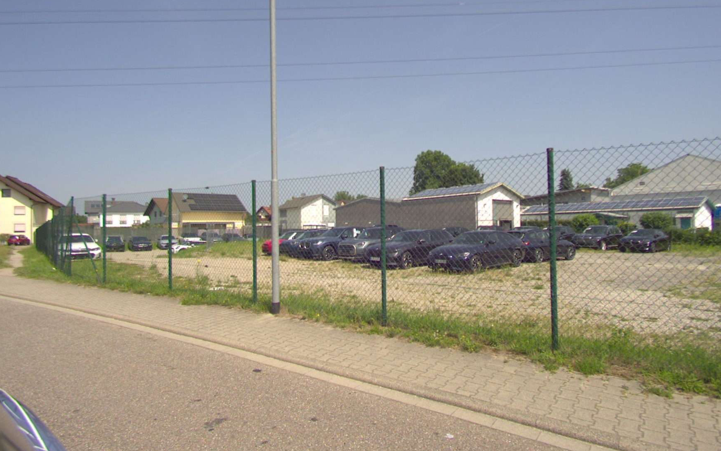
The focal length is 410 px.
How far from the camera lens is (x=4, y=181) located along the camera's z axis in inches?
2710

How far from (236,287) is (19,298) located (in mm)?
5141

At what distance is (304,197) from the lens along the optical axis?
249 ft

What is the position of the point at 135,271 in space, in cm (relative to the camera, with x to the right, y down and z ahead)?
(-910, 183, 1667)

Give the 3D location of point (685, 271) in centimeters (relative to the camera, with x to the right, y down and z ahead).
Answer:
(1106, 151, 1424)

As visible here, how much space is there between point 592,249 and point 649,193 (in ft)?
149

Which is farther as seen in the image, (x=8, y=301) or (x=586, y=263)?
(x=586, y=263)

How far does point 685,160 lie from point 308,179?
70.2 metres

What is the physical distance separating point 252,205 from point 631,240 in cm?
2534

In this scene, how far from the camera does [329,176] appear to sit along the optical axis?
5.90 metres

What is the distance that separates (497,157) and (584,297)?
6767mm

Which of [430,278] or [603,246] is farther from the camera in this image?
[603,246]

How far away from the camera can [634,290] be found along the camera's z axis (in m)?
11.0

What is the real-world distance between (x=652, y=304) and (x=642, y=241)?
18.6 metres

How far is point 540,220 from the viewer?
197ft

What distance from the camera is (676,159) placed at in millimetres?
58916

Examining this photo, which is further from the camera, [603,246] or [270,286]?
[603,246]

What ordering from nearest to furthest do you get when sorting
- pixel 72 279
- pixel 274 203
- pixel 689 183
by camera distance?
1. pixel 274 203
2. pixel 72 279
3. pixel 689 183

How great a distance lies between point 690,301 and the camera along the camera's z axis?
9.19m

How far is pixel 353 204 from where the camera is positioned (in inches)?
2131

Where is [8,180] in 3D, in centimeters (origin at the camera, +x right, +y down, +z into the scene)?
(-5976, -746, 6950)

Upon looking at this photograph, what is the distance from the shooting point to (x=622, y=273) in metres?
14.2

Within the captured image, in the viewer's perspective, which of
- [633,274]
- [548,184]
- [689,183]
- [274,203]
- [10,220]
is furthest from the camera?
[10,220]
